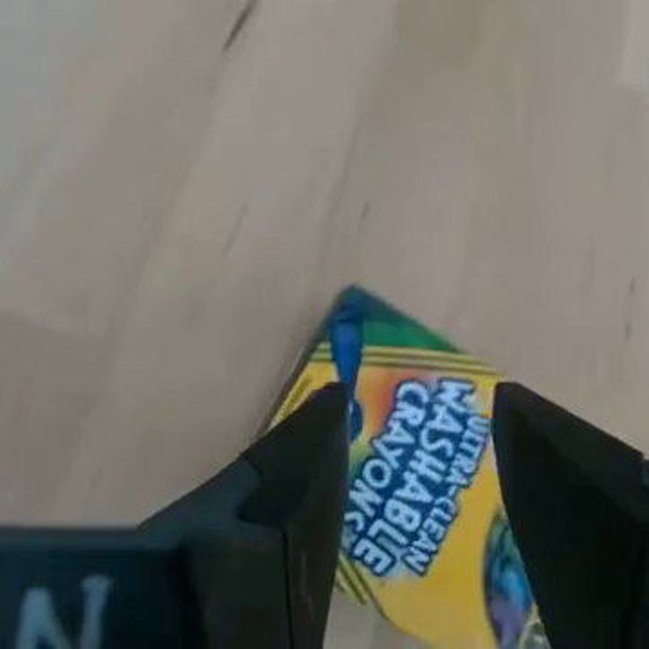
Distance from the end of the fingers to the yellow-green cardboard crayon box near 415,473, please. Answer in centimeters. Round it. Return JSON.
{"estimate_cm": 4}
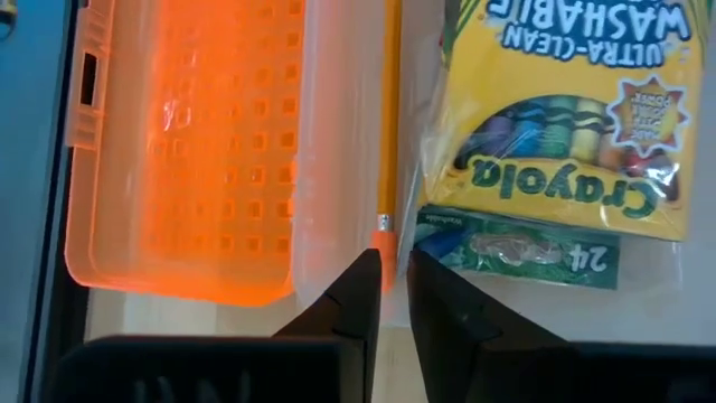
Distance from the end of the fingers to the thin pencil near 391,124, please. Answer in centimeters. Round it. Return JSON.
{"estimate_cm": 7}
